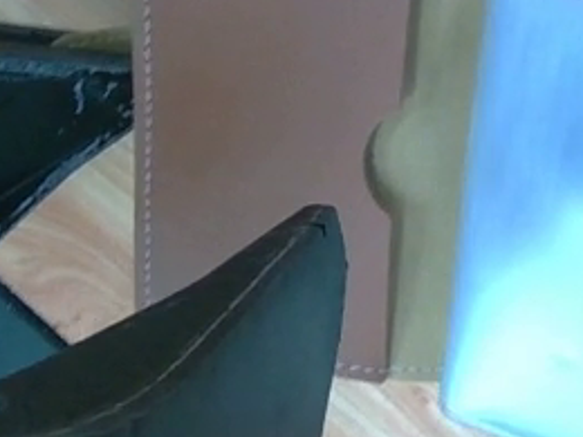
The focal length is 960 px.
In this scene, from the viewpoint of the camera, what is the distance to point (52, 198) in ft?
0.98

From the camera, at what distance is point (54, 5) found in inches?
10.62

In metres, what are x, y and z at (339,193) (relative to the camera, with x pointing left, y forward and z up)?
(-0.010, 0.194, 0.005)

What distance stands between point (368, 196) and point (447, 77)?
0.03m

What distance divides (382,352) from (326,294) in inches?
2.89

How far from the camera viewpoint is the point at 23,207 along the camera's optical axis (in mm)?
231

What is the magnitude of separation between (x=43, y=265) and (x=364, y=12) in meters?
0.17

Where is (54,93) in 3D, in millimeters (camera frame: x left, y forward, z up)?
(50, 226, 28)

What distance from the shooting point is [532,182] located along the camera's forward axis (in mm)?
162

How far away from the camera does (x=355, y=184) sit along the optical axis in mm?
193

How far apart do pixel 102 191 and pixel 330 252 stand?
15.1 cm

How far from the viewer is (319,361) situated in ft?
0.44

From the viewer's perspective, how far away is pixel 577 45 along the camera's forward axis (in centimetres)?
14.8

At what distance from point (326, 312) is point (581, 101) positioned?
0.174 ft

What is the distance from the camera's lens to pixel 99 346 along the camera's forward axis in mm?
100

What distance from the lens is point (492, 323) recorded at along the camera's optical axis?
17.7cm

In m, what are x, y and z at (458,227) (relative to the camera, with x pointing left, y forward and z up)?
(-0.032, 0.183, -0.002)
